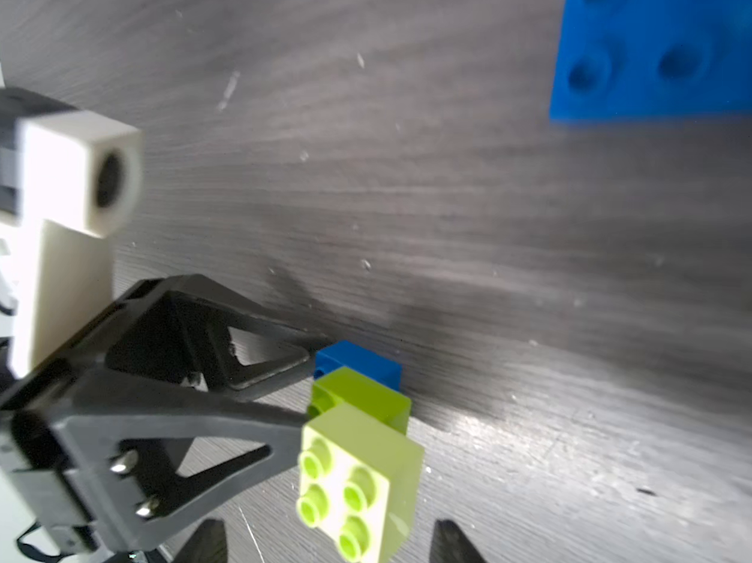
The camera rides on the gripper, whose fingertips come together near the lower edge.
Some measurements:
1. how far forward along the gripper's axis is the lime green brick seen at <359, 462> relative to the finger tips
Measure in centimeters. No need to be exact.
About 2 cm along the axis.
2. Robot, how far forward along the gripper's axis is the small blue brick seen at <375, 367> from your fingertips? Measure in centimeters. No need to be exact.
7 cm.
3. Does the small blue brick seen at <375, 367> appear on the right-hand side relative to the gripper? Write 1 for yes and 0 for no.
1
